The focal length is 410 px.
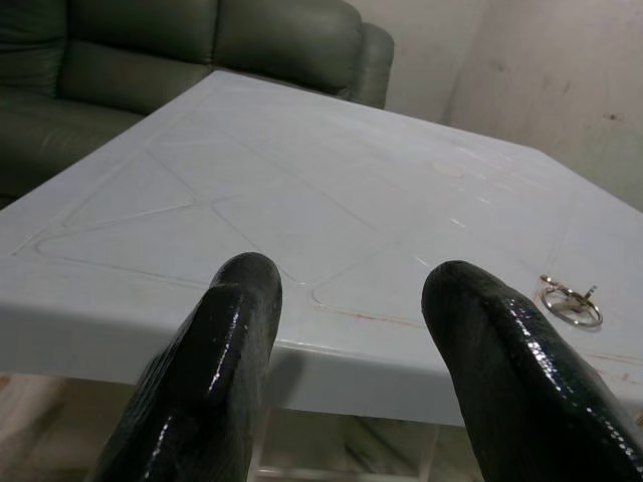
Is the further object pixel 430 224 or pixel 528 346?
pixel 430 224

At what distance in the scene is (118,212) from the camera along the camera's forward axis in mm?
257

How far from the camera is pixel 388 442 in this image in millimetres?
951

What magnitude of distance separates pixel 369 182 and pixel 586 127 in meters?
0.882

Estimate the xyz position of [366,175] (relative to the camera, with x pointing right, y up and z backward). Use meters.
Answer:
(0.051, 0.078, -0.470)

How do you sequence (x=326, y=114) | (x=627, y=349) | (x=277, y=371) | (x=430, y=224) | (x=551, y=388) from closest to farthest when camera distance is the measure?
1. (x=551, y=388)
2. (x=277, y=371)
3. (x=627, y=349)
4. (x=430, y=224)
5. (x=326, y=114)

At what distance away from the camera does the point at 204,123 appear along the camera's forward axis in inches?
19.12

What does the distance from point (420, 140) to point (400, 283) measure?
0.532 m

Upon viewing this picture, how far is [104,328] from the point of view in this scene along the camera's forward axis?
18.0 centimetres

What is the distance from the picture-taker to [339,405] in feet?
0.685

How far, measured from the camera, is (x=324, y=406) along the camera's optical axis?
20.8cm

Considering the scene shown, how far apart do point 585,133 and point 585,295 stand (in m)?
0.896

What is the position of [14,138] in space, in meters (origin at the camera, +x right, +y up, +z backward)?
(-0.710, 0.242, -0.925)

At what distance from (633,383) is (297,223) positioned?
243 mm

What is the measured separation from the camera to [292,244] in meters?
0.282

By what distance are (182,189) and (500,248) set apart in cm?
28.6

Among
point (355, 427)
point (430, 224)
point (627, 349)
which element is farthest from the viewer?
point (355, 427)

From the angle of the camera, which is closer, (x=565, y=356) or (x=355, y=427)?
(x=565, y=356)

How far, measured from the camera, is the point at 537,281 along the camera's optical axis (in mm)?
331

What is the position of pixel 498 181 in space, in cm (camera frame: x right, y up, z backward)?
(26.7, 9.2, -60.7)

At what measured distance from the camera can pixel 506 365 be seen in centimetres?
6.7

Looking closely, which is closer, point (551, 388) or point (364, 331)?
point (551, 388)

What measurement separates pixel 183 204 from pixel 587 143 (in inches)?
42.75
